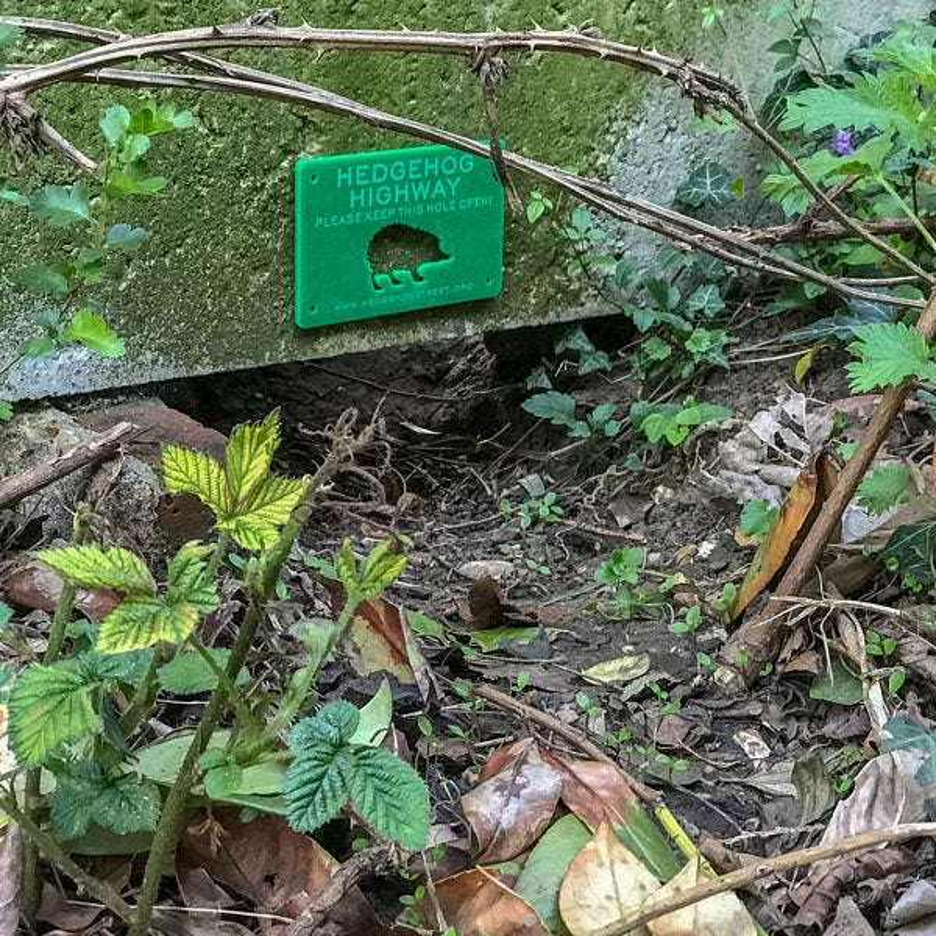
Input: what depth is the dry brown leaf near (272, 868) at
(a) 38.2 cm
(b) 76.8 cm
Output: b
